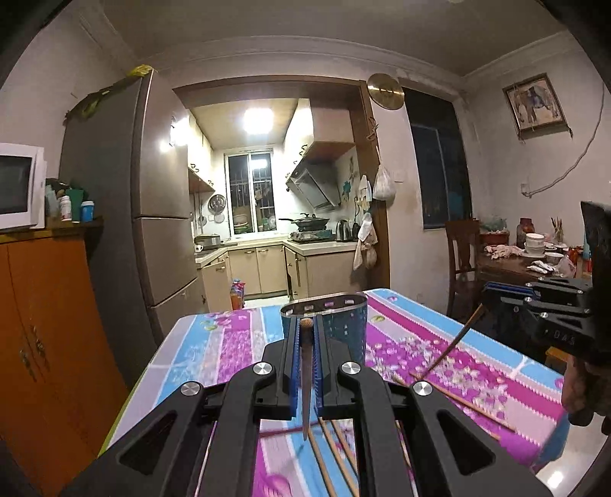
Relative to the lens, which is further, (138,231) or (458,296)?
(458,296)

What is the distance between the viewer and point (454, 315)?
1.798m

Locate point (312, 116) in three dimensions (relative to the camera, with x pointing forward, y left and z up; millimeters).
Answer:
(1699, -63, 1197)

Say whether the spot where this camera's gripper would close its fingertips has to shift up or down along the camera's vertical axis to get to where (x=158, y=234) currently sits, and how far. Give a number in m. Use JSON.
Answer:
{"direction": "up", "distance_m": 0.144}

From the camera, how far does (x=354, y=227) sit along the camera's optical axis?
212.3 cm

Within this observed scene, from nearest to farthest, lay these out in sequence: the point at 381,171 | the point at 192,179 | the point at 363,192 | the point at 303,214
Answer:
the point at 381,171 → the point at 363,192 → the point at 192,179 → the point at 303,214

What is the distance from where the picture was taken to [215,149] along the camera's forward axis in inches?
128.30

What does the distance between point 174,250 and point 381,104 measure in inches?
70.51

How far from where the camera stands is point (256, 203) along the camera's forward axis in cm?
367.9

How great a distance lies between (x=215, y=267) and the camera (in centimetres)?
190.5

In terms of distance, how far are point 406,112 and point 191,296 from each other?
2.096 m

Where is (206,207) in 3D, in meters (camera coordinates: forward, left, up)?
(3.363, 1.521, 0.827)

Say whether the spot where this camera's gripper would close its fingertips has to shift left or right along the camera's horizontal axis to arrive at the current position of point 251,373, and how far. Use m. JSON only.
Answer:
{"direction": "left", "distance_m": 0.018}

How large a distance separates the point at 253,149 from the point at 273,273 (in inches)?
79.62

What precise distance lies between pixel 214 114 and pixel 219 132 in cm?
55.3

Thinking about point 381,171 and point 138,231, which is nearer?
point 138,231

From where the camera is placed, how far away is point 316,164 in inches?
93.70

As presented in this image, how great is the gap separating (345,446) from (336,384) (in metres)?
0.257

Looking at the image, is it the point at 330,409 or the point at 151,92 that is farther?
the point at 151,92

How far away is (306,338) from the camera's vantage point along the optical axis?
112 millimetres

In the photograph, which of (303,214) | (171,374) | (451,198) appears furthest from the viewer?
(303,214)

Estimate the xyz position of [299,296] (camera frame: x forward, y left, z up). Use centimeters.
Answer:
(234.9, 4.7, -36.5)

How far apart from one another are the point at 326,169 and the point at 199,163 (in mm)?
1453

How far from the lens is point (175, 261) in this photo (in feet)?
3.303

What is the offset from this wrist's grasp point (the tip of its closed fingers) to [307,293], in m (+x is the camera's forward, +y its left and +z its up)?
(1.809, -0.022, -0.238)

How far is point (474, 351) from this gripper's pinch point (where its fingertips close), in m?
0.460

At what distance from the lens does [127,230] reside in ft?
2.362
